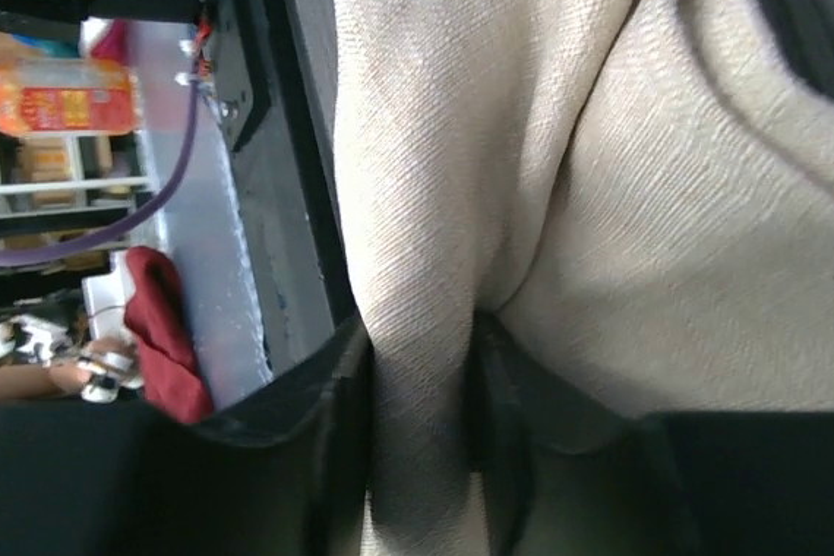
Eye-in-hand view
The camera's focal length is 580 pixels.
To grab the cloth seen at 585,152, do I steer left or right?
right
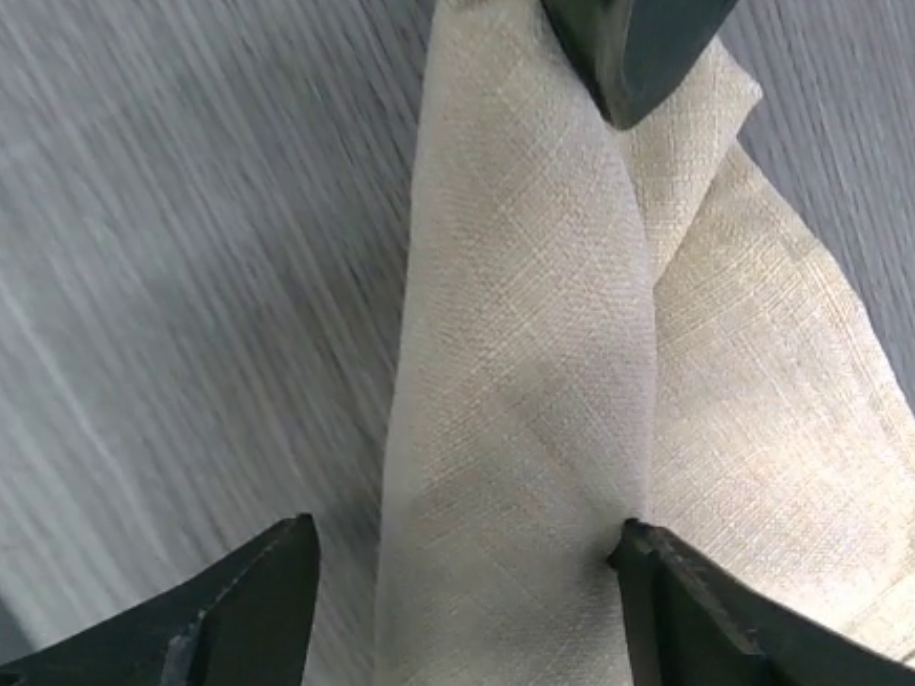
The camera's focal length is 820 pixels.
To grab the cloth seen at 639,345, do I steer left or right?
right
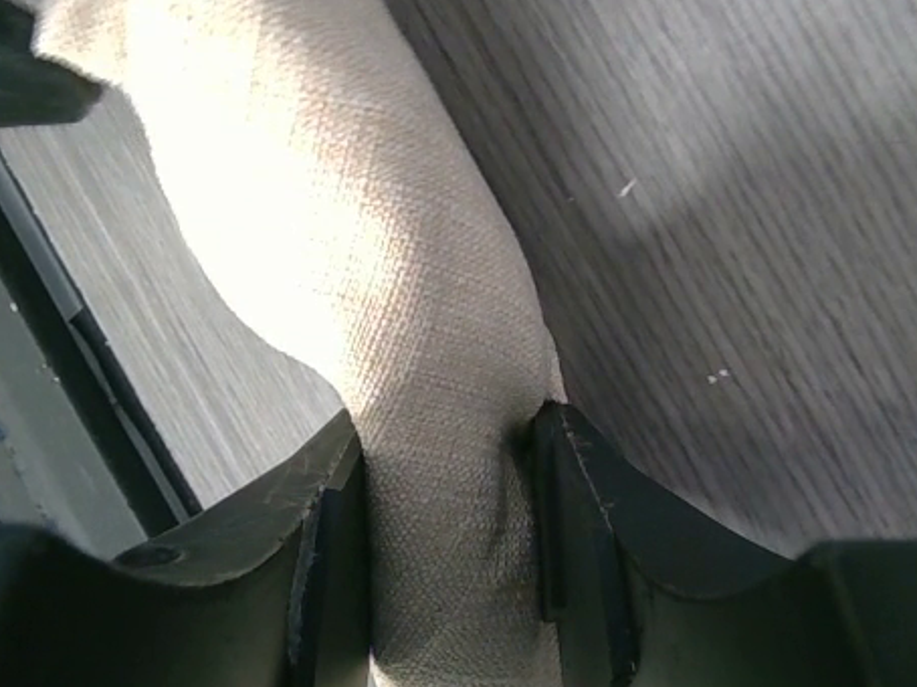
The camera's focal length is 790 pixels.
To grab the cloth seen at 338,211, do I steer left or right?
left
